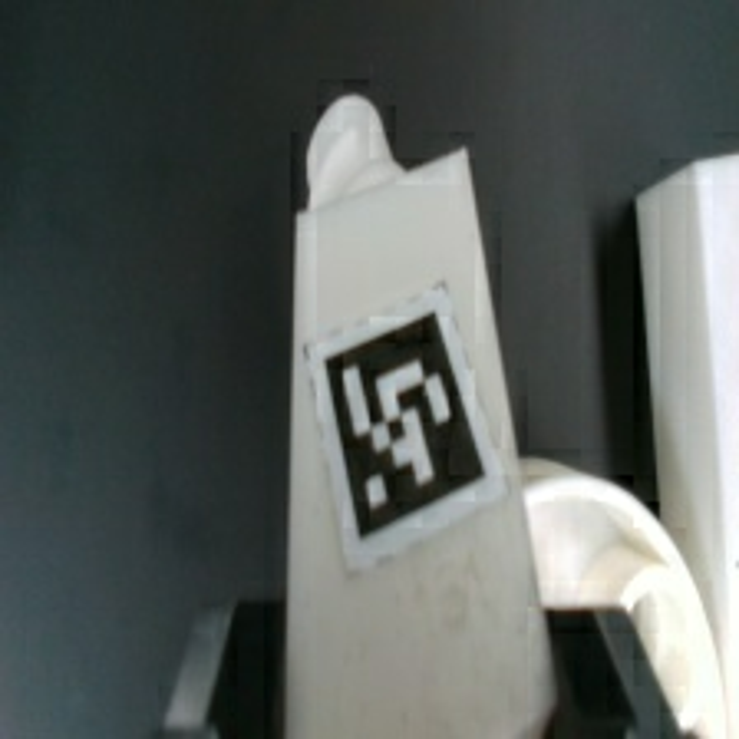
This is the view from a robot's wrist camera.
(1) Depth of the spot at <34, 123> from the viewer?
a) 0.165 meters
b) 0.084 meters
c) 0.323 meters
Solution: a
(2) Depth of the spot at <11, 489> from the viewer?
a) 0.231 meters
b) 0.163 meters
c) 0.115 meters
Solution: b
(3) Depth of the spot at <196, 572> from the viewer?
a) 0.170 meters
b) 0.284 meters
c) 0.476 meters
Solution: a
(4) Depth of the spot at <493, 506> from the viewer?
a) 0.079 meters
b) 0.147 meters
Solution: a
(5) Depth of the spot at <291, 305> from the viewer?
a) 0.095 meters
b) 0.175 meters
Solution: b
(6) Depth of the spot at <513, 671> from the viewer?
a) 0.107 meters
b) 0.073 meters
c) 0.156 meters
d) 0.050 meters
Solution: b
